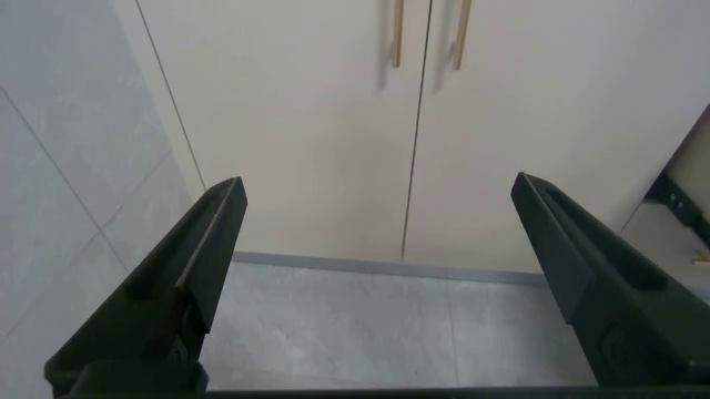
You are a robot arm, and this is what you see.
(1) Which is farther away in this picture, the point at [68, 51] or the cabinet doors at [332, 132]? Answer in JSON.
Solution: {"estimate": "cabinet doors at [332, 132]"}
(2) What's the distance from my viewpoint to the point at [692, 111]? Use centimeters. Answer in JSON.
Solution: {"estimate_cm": 53.6}
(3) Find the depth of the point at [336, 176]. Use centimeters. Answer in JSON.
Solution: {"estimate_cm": 69.2}
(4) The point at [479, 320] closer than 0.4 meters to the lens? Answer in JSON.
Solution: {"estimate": false}
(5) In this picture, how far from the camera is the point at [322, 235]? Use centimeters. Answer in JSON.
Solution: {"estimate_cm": 81.3}
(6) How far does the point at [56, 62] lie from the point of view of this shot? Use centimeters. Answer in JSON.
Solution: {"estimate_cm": 41.8}
